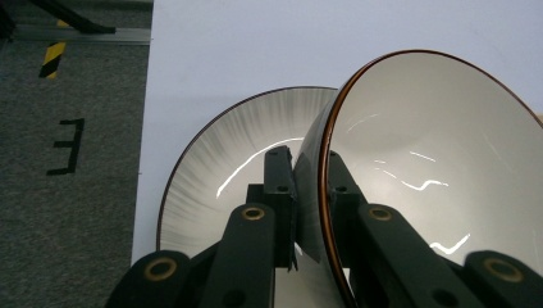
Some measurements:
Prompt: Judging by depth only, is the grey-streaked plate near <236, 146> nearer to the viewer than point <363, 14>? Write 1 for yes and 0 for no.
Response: 1

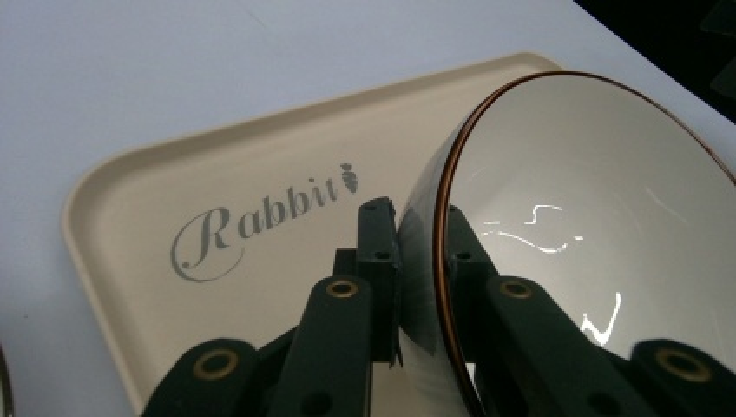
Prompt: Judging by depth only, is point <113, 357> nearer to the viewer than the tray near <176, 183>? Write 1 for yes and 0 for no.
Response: 1

